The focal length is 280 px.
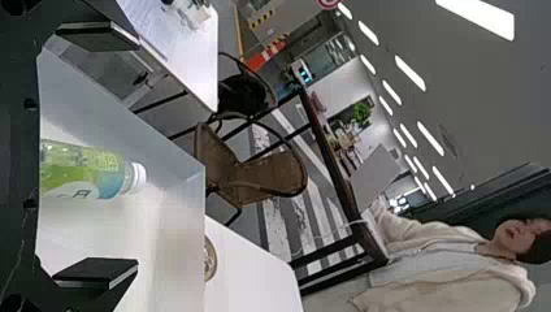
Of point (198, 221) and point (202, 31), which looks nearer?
point (198, 221)

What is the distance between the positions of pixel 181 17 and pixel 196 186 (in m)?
1.131

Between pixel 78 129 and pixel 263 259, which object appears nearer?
pixel 78 129

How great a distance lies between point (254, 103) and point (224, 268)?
1317 mm

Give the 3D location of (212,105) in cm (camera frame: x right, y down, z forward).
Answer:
(-24.4, -18.9, 108.1)

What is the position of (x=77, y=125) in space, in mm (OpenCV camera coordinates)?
(-252, -38, 354)

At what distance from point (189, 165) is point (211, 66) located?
96.9cm

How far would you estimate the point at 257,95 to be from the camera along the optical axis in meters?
1.670

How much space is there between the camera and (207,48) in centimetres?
136.0

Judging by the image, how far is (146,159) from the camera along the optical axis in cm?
40.8

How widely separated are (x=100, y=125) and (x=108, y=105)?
3.3 centimetres

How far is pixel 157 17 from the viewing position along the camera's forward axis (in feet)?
3.439

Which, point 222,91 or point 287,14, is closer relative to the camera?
point 222,91

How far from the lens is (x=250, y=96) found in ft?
5.517

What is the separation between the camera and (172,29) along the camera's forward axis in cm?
110.3

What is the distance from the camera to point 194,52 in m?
1.194

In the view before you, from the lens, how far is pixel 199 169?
1.401 feet

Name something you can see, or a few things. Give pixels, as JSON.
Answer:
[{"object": "bottle", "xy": [85, 169]}]
